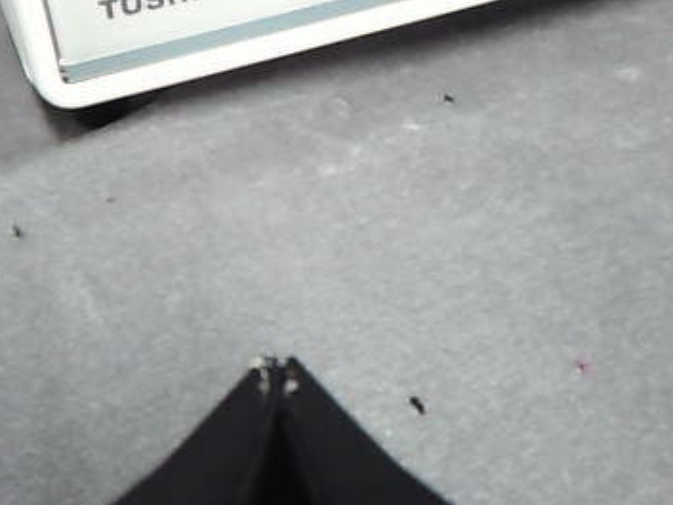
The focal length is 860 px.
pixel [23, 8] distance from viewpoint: 22.4 centimeters
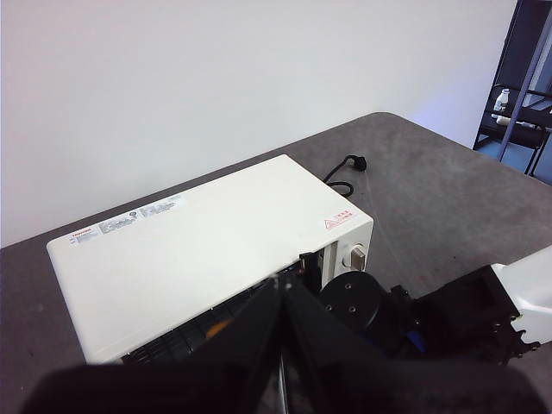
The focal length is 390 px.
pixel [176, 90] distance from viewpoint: 79.5 centimeters
